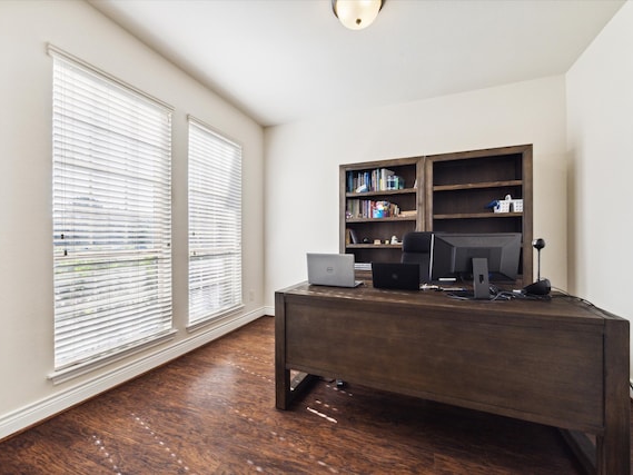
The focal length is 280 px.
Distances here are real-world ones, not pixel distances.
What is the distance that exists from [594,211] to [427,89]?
1922 mm

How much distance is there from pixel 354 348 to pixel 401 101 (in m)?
2.96

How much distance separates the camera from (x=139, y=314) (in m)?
2.26

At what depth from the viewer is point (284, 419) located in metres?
1.72

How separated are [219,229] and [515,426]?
3.01 metres

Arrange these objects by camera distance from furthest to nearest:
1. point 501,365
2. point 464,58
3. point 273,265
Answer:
point 273,265, point 464,58, point 501,365

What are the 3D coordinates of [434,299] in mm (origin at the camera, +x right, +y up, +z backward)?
(659, -349, -1580)

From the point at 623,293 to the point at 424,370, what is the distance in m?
1.74

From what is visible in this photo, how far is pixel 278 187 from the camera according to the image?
3973mm

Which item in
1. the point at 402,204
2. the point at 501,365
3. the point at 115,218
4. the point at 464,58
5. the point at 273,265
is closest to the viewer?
the point at 501,365

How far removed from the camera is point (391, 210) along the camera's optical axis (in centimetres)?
324

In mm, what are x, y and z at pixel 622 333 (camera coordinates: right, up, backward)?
(1273, -399, -1193)

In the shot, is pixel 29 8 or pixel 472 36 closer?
pixel 29 8

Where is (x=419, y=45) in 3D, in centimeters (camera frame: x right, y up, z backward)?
(87, 162, -237)

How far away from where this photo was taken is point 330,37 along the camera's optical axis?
2.25 metres

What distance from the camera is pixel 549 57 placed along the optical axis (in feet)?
8.45

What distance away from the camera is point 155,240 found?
7.87 feet

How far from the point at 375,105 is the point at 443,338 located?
9.59 feet

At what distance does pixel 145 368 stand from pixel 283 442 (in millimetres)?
1455

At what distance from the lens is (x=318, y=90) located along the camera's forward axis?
308cm

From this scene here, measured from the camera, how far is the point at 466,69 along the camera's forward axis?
2733mm

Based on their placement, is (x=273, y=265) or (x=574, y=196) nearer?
(x=574, y=196)
